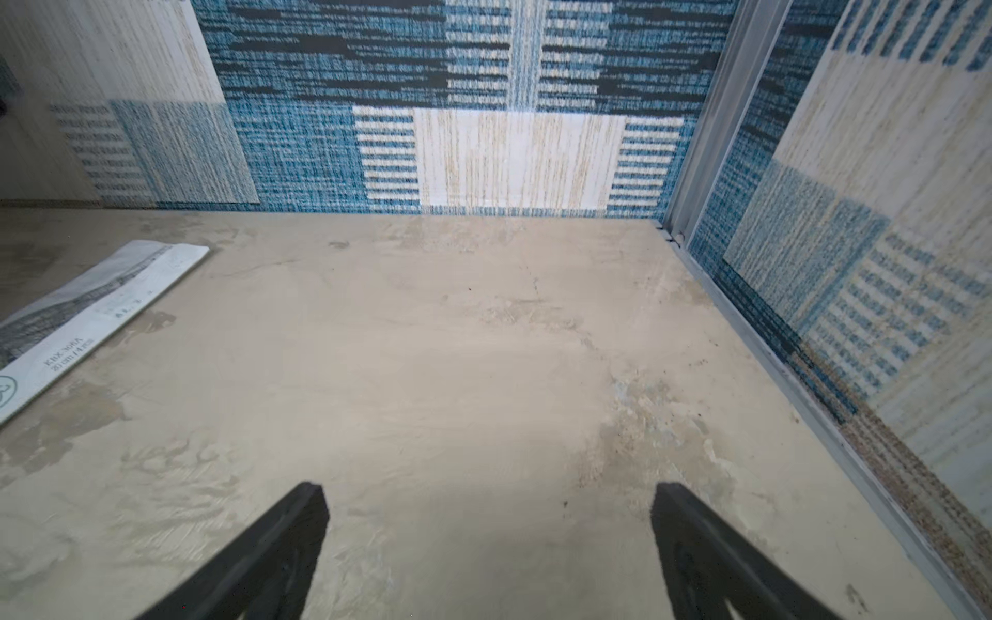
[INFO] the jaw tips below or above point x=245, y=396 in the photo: Below
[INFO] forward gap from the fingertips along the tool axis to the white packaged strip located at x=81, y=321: 17.0 centimeters
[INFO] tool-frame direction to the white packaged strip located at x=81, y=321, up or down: Down
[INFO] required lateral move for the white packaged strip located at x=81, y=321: Left
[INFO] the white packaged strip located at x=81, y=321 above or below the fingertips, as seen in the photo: Above
